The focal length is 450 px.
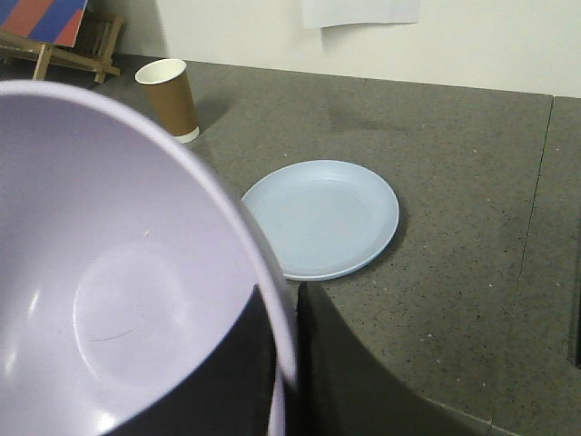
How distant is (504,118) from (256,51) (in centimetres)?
54.2

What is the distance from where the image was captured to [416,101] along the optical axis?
0.828 metres

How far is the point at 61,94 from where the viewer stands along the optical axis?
112mm

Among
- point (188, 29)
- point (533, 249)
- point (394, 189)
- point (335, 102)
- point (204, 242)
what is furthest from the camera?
point (188, 29)

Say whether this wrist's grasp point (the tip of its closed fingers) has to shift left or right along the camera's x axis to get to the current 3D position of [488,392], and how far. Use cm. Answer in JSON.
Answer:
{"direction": "right", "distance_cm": 19.1}

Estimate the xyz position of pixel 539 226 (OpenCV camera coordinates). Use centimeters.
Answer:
(31.7, 3.0, 57.0)

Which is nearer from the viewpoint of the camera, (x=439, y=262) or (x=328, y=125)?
(x=439, y=262)

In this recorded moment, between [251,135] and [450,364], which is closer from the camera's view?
[450,364]

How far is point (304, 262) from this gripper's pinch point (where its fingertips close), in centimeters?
45.8

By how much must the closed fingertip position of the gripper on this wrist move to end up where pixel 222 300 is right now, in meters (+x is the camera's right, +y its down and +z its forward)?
(-0.021, 0.001, 0.023)

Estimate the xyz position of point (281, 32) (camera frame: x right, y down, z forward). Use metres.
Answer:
(-0.012, -0.359, 0.948)

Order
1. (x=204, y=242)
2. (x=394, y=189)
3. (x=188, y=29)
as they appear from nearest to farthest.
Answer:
(x=204, y=242)
(x=394, y=189)
(x=188, y=29)

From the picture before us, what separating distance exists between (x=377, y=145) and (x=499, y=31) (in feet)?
0.919

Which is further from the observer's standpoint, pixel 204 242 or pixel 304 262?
pixel 304 262

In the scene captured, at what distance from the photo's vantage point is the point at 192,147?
824 mm

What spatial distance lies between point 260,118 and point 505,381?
1.988ft

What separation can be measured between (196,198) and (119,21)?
3.693ft

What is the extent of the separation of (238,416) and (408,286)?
497mm

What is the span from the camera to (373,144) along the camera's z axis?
2.456ft

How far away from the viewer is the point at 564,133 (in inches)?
27.48

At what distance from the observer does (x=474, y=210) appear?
0.606 metres

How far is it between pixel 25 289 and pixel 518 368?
17.54 inches

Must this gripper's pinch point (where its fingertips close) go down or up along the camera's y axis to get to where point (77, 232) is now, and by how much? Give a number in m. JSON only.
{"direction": "up", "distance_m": 0.020}

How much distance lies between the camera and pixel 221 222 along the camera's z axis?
13.5cm

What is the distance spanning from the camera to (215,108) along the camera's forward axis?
921mm

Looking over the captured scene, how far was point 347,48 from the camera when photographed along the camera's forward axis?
2.960 feet

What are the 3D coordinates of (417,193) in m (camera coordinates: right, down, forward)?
(0.186, -0.014, 0.647)
